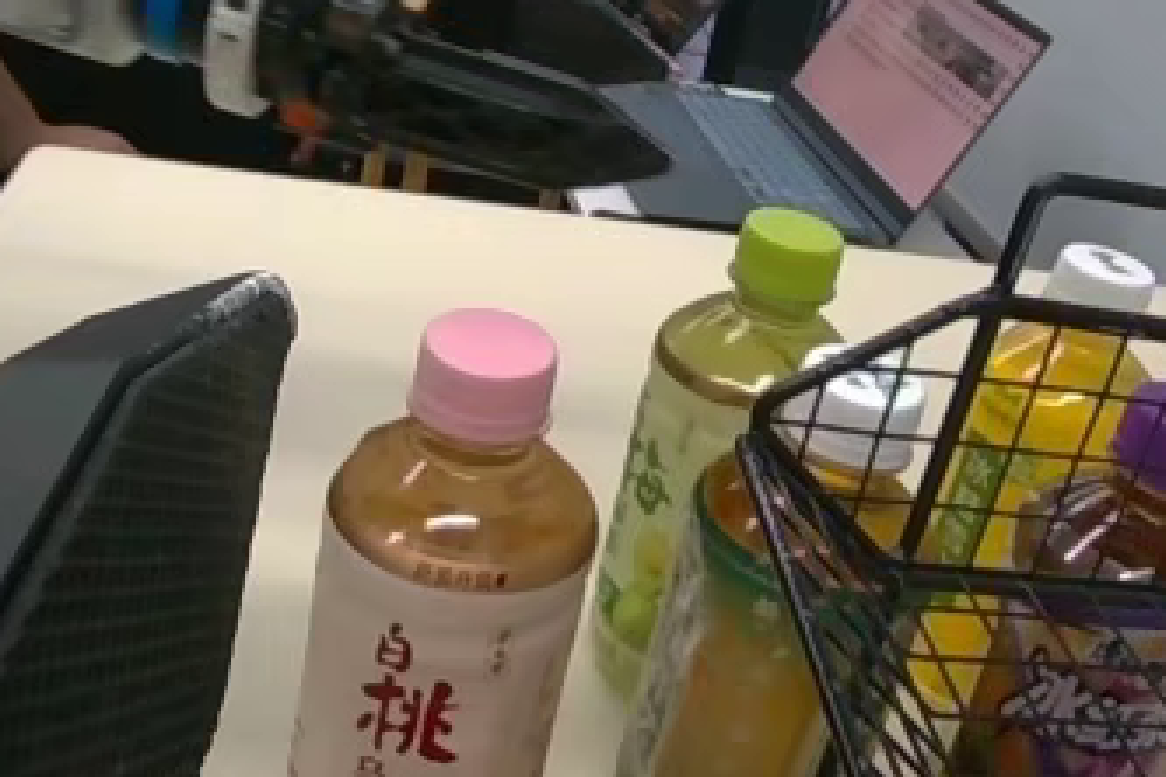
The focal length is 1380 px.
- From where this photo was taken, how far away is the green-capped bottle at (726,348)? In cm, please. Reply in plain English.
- 38.3 centimeters from the camera.
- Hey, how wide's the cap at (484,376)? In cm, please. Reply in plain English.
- Somewhere near 2.9 centimeters.
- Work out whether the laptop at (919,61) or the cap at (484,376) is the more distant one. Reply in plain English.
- The laptop is the farther one.
